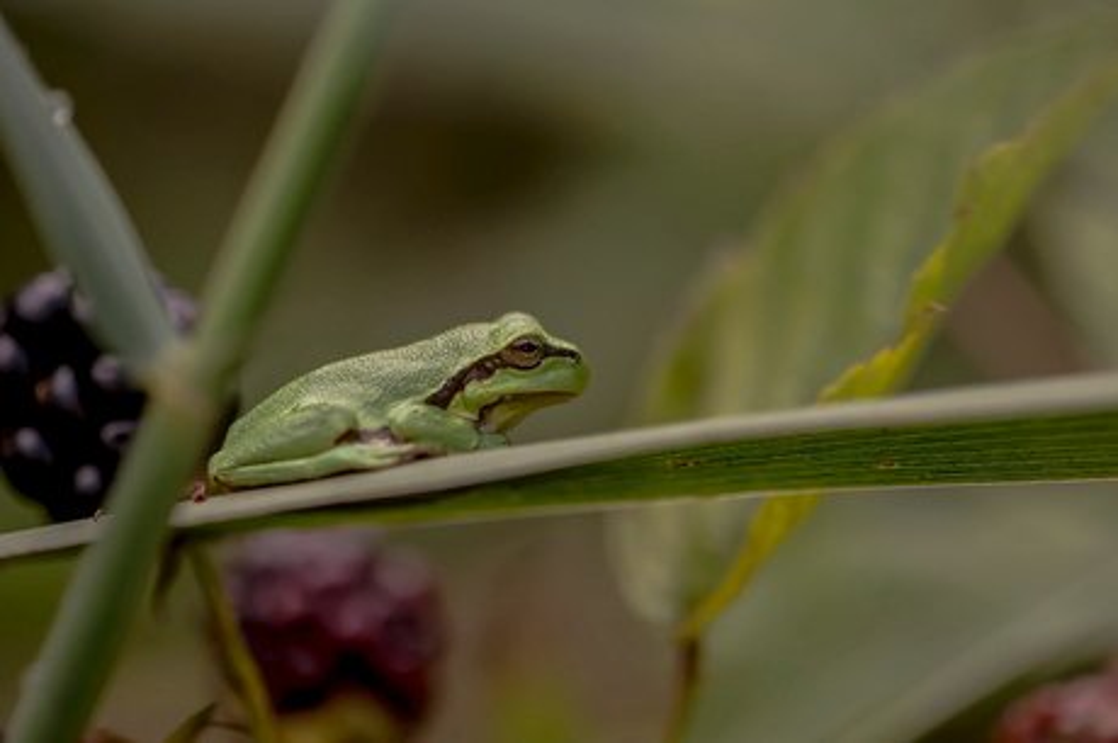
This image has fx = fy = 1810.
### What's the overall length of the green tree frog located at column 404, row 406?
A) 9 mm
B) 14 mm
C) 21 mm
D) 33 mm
D) 33 mm

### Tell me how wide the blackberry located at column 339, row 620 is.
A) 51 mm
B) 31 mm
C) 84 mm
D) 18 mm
D) 18 mm

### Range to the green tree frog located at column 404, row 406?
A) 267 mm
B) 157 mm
B) 157 mm

